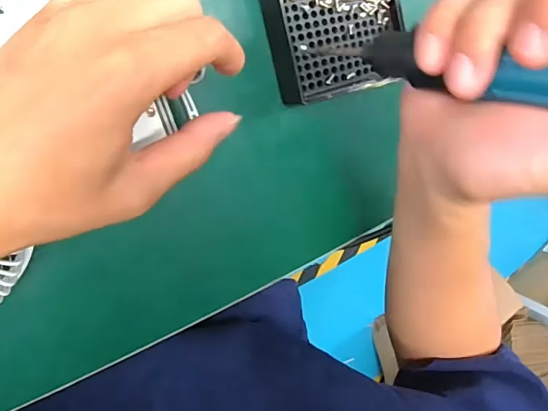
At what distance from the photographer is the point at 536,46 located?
130 mm

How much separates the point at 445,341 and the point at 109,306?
0.225 meters

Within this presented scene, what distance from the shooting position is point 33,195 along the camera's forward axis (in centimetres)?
14.4

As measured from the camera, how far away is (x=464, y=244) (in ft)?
0.742

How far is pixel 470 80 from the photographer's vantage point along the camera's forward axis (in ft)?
0.491

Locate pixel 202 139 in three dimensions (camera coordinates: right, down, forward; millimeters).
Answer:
(-29, -27, 192)

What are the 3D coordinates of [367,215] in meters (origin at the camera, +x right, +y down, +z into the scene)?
(0.067, 0.007, 0.334)

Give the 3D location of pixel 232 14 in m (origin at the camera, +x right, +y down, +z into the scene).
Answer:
(-0.024, -0.110, 0.256)

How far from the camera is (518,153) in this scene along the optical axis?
5.94 inches

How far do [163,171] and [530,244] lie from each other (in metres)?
1.882

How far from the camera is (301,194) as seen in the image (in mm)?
303

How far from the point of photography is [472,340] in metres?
0.306

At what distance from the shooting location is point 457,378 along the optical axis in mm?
302

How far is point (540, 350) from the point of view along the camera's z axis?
109.6 cm
